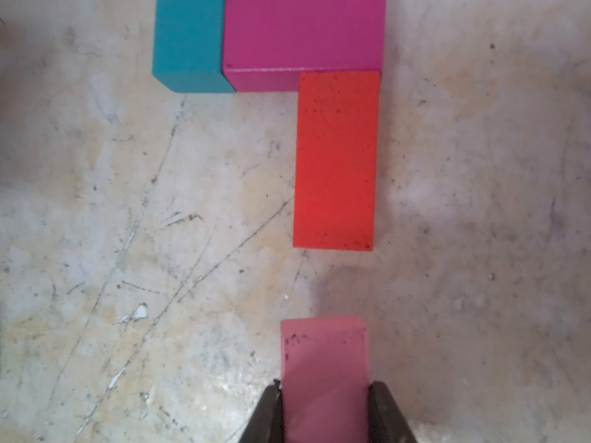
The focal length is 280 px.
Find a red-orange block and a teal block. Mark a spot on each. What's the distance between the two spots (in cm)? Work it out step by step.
Red-orange block: at (333, 161), depth ≈ 10.2 cm
Teal block: at (189, 47), depth ≈ 10.9 cm
Difference across the image ≈ 7.1 cm
Depth difference = 10.9 - 10.2 = 0.7 cm
Distance = √(difference across the image² + depth difference²) = √(7.1² + 0.7²) = 7.1 cm
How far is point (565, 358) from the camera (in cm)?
10.6
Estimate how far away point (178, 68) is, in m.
0.110
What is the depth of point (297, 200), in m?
0.104
